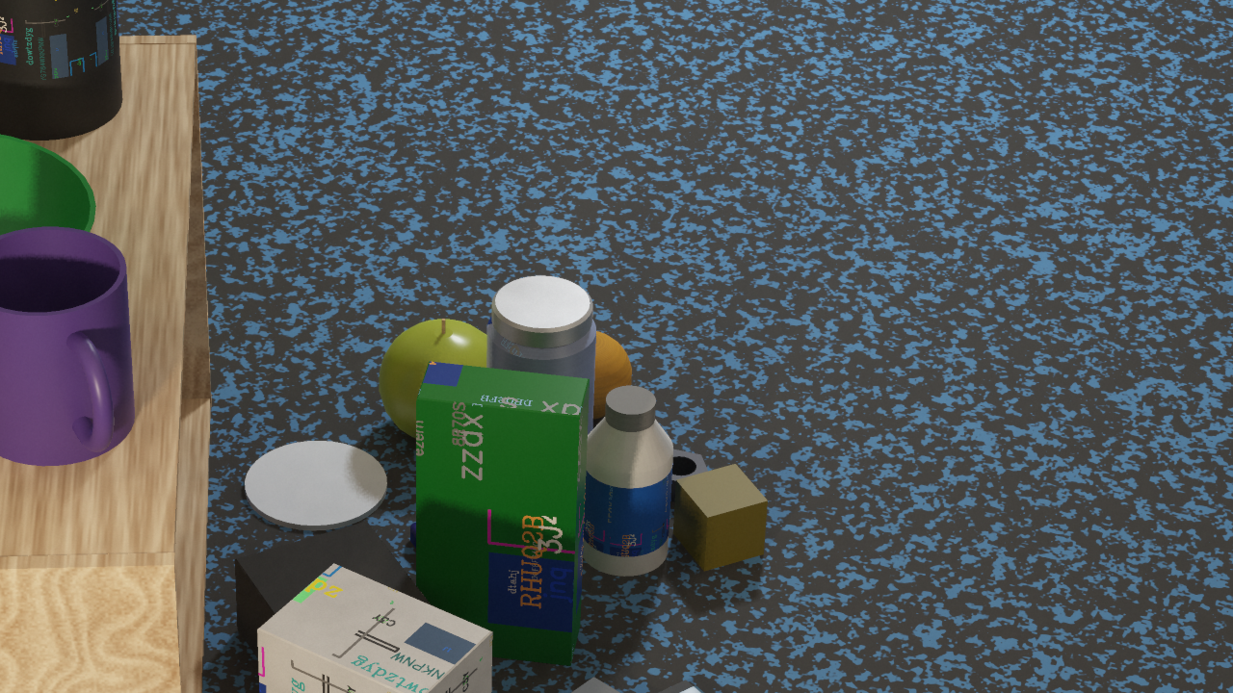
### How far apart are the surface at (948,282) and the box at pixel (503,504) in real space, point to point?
Around 53 cm, point to point.

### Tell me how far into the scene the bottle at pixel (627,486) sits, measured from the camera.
About 197 cm from the camera.

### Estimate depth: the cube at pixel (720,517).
199 cm from the camera.

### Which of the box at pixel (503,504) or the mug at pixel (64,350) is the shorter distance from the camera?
That would be the mug.

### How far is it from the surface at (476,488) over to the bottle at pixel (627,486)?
Straight line: 13 cm.

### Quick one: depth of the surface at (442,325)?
208 cm or so.

